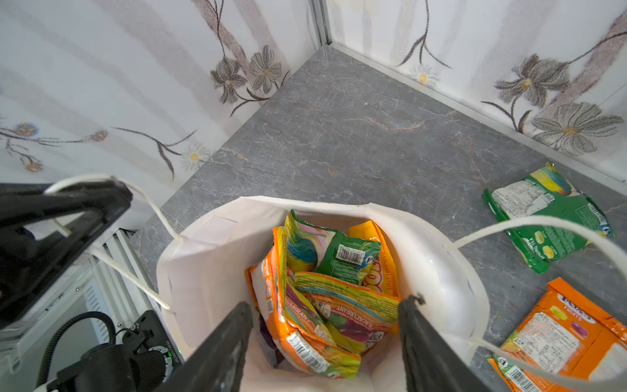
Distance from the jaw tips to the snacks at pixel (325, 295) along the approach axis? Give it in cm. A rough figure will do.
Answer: 8 cm
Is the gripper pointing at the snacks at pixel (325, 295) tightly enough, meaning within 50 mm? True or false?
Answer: false
